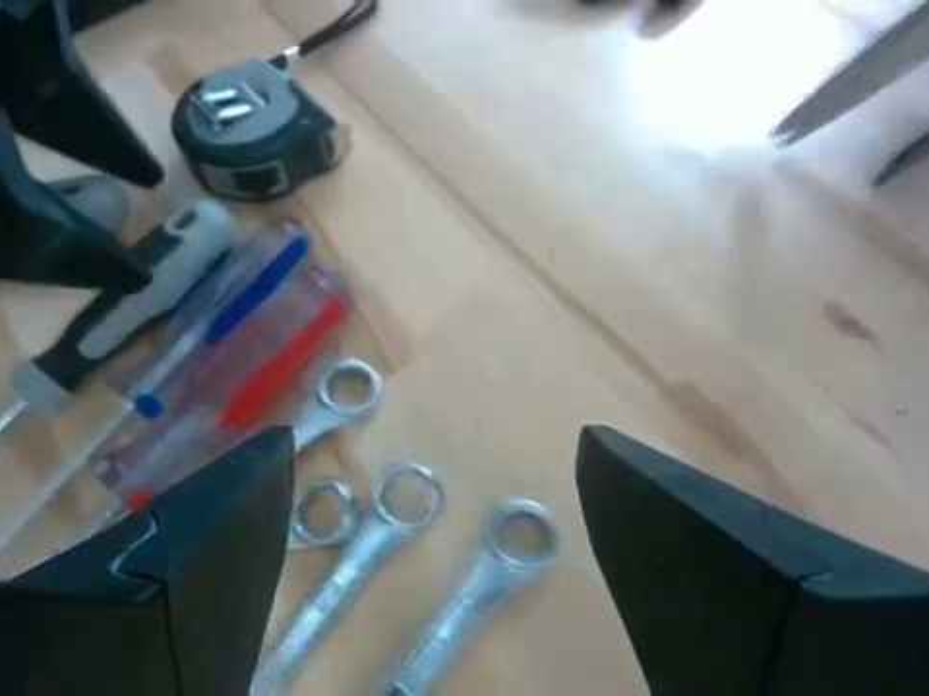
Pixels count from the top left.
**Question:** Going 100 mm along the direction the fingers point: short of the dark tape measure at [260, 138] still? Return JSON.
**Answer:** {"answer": true}

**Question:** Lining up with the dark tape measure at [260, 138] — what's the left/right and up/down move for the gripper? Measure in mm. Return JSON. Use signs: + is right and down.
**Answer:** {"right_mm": -67, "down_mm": -44}

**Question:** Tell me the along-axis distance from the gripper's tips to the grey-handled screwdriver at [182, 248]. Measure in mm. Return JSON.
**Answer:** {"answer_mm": 136}

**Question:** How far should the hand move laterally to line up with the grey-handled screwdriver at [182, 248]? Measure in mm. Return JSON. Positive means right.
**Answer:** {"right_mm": -91}

